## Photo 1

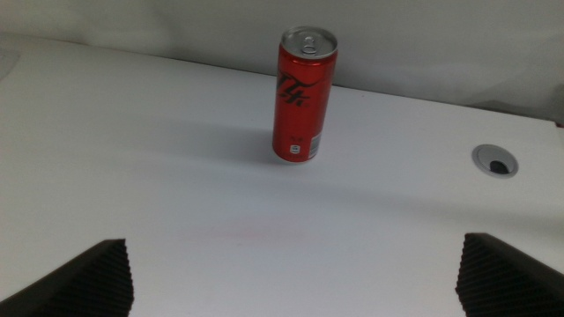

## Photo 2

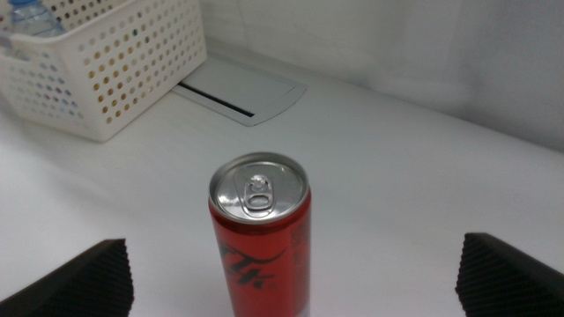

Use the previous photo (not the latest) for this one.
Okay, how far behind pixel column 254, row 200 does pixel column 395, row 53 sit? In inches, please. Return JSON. {"estimate_in": 5}
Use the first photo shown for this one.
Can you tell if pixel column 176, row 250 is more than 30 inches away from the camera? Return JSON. {"estimate": false}
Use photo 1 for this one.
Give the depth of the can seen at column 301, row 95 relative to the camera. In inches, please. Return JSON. {"estimate_in": 15}
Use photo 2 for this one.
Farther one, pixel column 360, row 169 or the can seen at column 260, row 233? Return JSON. {"estimate": "pixel column 360, row 169"}
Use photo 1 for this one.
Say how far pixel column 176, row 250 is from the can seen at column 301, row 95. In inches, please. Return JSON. {"estimate_in": 8}
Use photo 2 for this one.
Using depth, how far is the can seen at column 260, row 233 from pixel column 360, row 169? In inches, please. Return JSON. {"estimate_in": 11}
